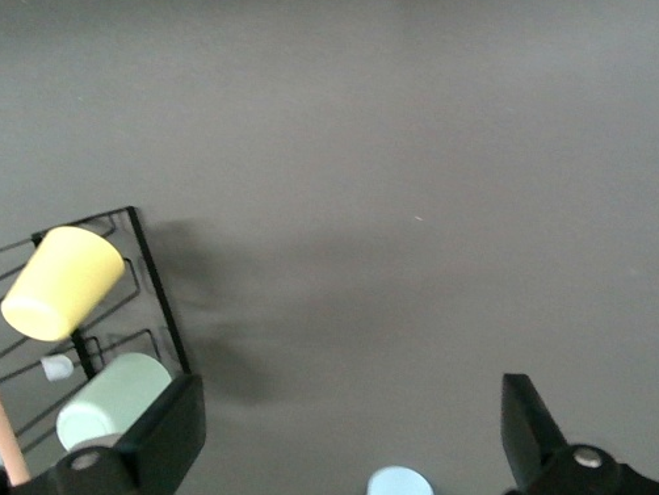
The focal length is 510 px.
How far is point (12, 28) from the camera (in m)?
0.539
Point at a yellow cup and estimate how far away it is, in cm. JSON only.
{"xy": [64, 280], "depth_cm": 44.7}
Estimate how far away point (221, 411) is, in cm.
61.0
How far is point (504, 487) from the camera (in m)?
0.576
